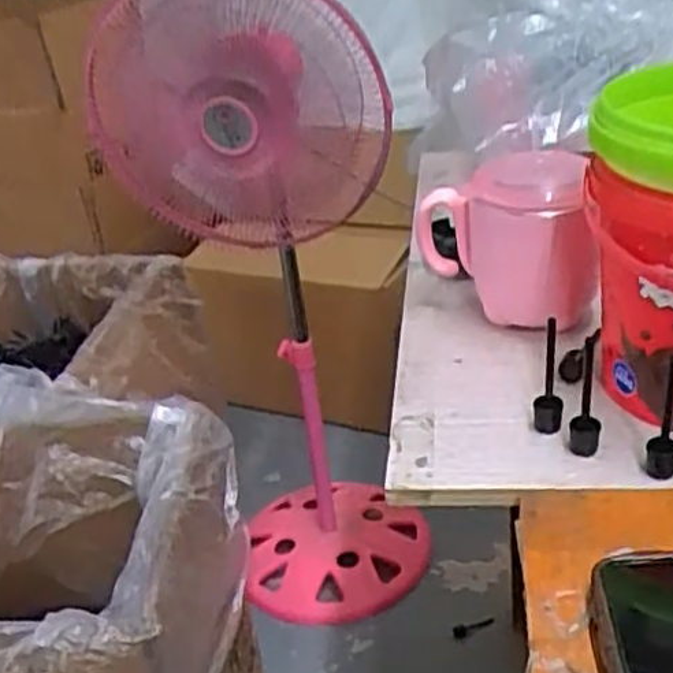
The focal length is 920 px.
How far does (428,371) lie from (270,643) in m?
0.851

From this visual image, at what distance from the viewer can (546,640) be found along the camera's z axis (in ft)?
1.134

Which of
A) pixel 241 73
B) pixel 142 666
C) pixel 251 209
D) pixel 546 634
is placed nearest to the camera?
pixel 546 634

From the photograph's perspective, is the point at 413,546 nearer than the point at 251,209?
No

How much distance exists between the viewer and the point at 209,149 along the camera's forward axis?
1.054 m

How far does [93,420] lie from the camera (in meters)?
0.970

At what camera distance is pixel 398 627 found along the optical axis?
1287 mm

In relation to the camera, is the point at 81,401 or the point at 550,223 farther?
the point at 81,401

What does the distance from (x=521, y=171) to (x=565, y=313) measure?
97 millimetres

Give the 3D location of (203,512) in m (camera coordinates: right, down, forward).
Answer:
(-0.126, 0.166, 0.867)

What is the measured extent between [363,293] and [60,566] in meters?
0.675

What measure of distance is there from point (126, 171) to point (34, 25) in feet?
2.285

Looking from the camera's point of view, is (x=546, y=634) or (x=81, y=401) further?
(x=81, y=401)

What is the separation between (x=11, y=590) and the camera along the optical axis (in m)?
1.042

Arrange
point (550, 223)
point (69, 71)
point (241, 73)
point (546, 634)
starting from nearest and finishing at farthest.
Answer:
point (546, 634) < point (550, 223) < point (241, 73) < point (69, 71)

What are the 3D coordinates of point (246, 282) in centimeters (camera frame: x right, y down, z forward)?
(-15.0, -9.0, 156.7)

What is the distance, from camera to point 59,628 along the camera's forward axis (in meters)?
0.719

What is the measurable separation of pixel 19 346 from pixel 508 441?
1064mm

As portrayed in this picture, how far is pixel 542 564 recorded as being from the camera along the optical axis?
384 mm

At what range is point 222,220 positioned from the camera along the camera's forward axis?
3.683 ft

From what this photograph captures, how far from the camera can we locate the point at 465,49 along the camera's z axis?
63.3 centimetres

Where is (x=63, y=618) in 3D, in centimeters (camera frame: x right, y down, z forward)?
(-21.6, 22.4, 72.7)

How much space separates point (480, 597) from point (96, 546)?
1.909 ft
